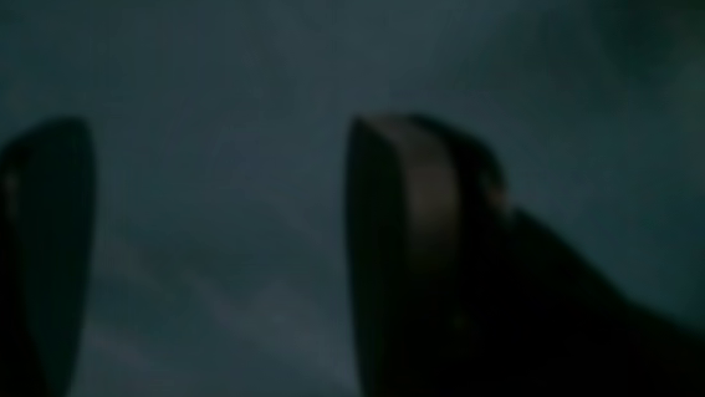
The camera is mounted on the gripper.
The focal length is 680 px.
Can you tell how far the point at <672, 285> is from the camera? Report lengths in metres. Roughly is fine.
about 0.20m
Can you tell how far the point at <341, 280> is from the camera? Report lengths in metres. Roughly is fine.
about 0.19m
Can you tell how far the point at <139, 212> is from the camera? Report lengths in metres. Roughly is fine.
about 0.18m
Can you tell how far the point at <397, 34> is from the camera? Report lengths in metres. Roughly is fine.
about 0.19m
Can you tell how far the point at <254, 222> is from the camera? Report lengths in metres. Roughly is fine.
about 0.18m
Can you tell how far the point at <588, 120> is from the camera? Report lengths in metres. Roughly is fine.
about 0.20m
